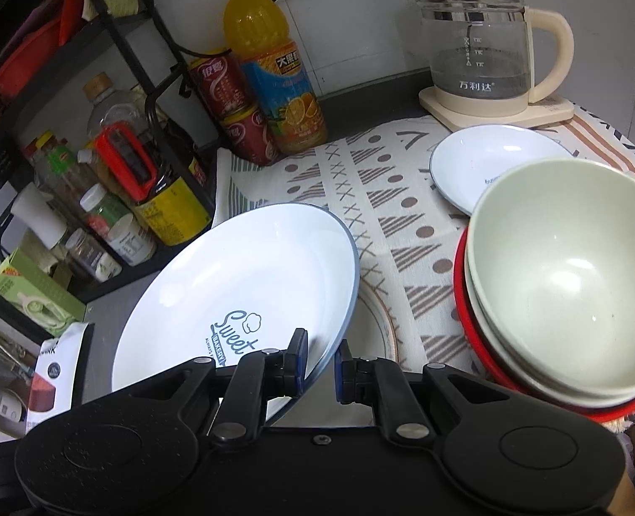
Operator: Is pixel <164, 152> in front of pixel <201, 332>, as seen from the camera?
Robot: no
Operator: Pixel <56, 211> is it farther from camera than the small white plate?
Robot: yes
